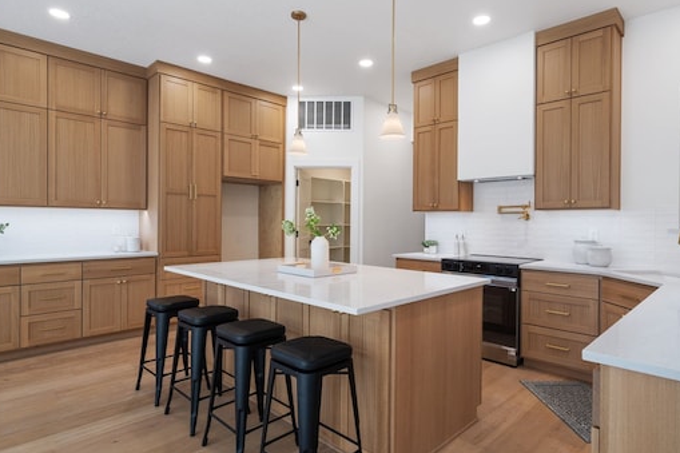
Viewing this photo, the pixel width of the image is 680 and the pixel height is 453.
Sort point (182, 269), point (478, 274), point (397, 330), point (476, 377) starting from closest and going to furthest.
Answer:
point (397, 330) → point (476, 377) → point (182, 269) → point (478, 274)

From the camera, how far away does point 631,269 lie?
3.29 m

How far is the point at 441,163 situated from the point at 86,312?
394 centimetres

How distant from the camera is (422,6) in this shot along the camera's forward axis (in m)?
3.29

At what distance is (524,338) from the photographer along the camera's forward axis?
3488 millimetres

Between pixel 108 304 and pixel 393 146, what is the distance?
4.15 metres

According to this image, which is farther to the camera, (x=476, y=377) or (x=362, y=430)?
(x=476, y=377)

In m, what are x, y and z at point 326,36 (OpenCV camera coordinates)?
(-0.13, -1.81, 3.89)

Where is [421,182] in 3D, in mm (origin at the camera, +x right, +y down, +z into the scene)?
(926, -499, 4611)

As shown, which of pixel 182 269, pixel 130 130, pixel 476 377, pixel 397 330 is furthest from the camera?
pixel 130 130

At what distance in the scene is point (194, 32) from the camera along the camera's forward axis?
3845 mm

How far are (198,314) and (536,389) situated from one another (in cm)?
252

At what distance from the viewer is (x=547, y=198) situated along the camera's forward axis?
3.67 metres

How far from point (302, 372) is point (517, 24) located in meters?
3.47

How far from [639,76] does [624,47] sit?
0.30 metres

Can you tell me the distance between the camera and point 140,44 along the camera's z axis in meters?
4.11

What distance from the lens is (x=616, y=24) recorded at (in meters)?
3.32

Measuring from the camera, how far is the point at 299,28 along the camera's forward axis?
3.73m

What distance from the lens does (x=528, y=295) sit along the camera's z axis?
136 inches

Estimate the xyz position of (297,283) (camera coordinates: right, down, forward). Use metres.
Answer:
(-0.25, 0.33, 2.35)

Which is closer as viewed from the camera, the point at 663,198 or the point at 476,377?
the point at 476,377

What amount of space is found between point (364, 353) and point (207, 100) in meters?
3.96

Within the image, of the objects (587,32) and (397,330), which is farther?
(587,32)
